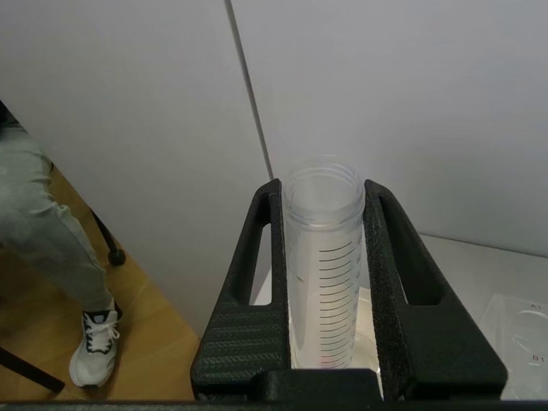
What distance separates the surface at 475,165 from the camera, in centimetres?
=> roughly 30.7 cm
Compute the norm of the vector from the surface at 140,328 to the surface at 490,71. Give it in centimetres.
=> roughly 125.2 cm
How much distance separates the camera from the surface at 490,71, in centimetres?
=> roughly 24.6 cm
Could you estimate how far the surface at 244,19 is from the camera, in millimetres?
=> roughly 297 mm
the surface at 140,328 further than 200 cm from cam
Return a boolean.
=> false
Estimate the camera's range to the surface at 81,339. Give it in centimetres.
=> roughly 127.2 cm
